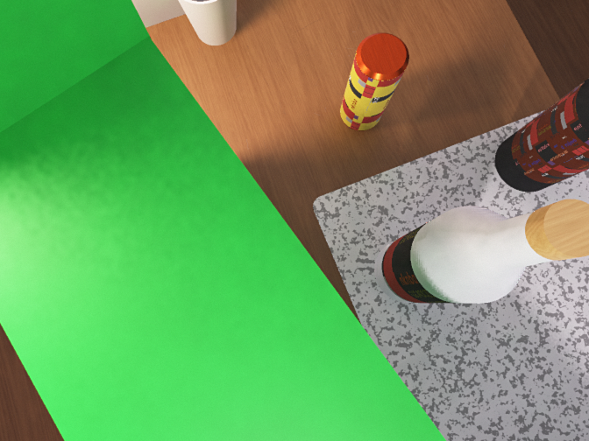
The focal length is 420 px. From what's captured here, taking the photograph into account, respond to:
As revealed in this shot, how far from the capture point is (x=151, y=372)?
0.736 ft

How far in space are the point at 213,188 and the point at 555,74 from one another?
5.101ft

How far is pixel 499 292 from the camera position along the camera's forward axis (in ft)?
1.03

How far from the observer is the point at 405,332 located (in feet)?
1.66

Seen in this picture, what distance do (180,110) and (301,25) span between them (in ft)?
1.29

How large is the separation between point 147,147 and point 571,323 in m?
0.51

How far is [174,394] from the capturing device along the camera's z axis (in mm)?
223

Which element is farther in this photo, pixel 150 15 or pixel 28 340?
pixel 150 15

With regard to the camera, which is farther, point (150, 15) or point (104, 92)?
point (150, 15)

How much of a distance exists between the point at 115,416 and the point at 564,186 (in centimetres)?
55.6

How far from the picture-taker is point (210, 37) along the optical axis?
1.805ft

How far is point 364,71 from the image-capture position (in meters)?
0.43

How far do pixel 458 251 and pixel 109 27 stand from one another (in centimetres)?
26.9

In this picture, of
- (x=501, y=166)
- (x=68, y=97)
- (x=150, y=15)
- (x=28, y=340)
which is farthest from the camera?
(x=150, y=15)

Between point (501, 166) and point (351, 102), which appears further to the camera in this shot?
point (501, 166)

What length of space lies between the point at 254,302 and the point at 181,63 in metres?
0.45

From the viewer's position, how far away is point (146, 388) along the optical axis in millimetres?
223

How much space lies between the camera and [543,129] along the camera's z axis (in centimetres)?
44.7

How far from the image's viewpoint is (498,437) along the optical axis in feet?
1.59

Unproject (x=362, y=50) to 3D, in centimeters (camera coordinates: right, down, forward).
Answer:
(6.7, -17.1, 42.7)

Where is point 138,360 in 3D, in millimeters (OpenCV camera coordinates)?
(-86, 78, 225)

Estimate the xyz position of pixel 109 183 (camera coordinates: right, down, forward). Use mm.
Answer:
(-111, -22, 244)

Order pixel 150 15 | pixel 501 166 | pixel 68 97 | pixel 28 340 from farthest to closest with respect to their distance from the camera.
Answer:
1. pixel 150 15
2. pixel 501 166
3. pixel 68 97
4. pixel 28 340
